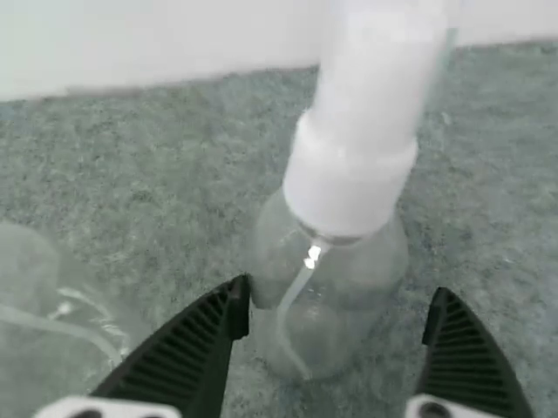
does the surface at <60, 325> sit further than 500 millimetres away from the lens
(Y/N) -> N
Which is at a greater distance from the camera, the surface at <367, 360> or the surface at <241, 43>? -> the surface at <241, 43>
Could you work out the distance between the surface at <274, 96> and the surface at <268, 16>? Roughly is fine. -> 52 millimetres
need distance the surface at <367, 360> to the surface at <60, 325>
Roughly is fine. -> 145 millimetres
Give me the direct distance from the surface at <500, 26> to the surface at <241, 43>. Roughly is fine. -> 185 millimetres
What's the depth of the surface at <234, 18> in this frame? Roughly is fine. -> 258 millimetres
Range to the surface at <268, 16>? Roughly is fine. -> 260 millimetres
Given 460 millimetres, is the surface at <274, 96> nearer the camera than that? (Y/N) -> Y
